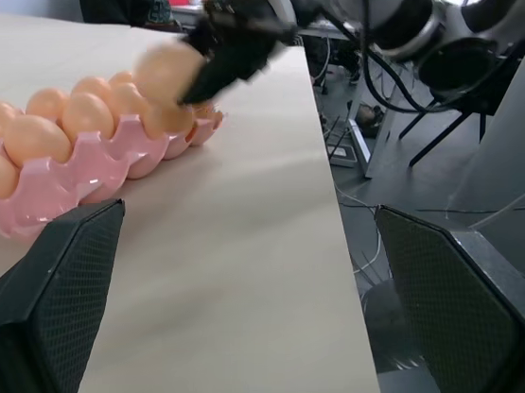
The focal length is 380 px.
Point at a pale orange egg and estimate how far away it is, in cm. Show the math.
Pixel: (86, 114)
Edges: (62, 119), (111, 114)
Size in pixels = √((111 − 62)² + (119 − 114)²) = 49 px
True size ≈ 3.4 cm
Depth = focal length × true size / size in pixels = 380 × 3.4 / 49 = 26.4 cm
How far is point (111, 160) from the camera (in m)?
0.25
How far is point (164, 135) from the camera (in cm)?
28.0
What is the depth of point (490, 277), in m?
0.06
